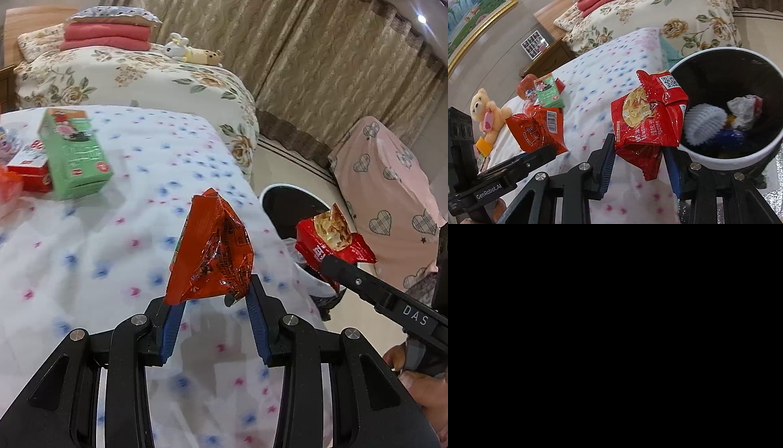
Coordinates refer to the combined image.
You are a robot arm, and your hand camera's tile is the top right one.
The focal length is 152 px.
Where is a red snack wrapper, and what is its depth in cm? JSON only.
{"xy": [649, 111], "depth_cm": 10.7}
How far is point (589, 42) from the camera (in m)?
1.221
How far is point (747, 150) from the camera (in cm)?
18.5
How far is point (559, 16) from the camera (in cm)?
141.4
